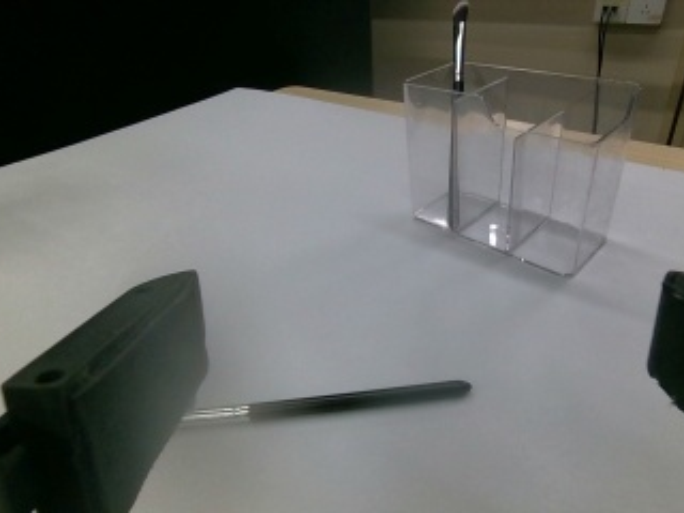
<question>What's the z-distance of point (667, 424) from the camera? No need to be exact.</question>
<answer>approx. 182 mm</answer>
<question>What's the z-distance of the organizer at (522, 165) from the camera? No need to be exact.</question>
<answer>approx. 252 mm</answer>
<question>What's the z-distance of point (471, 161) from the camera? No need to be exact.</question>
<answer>approx. 278 mm</answer>
